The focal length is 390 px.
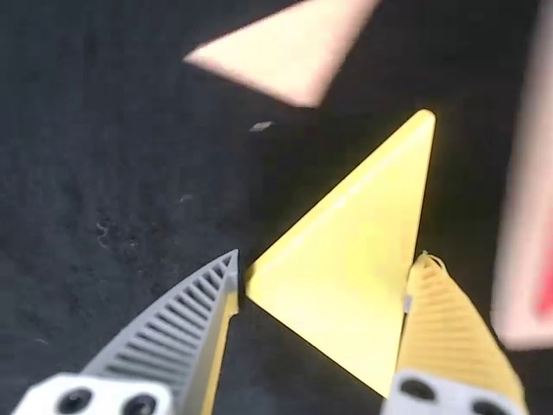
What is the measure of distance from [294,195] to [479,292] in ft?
0.25

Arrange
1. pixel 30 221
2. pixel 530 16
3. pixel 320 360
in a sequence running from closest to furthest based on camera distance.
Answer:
1. pixel 530 16
2. pixel 30 221
3. pixel 320 360

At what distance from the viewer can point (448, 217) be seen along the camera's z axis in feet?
0.41

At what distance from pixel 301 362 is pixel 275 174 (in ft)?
0.27

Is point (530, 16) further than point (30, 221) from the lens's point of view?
No

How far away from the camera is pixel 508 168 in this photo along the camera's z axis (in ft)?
0.39

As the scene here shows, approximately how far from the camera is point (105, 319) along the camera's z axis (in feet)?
0.47

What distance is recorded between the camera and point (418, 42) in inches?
3.98

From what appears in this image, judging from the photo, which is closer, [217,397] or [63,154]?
[63,154]

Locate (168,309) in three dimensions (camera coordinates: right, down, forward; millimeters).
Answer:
(-25, 26, 97)

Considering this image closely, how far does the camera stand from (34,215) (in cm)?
12.4

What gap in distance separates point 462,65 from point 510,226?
55 mm

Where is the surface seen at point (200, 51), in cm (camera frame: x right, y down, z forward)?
(-1.7, -3.9, 10.2)

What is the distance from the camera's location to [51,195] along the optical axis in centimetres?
12.1

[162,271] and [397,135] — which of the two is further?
[162,271]

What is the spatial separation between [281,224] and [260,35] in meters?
0.06

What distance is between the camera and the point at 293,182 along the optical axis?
119 millimetres

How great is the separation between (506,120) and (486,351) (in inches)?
2.53

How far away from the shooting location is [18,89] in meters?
0.11

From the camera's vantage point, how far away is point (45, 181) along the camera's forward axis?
0.389 feet

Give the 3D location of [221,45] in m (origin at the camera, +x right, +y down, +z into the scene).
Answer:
(-0.012, -0.040, 0.101)

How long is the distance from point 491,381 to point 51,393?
0.08 meters

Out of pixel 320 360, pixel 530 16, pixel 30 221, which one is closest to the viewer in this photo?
pixel 530 16
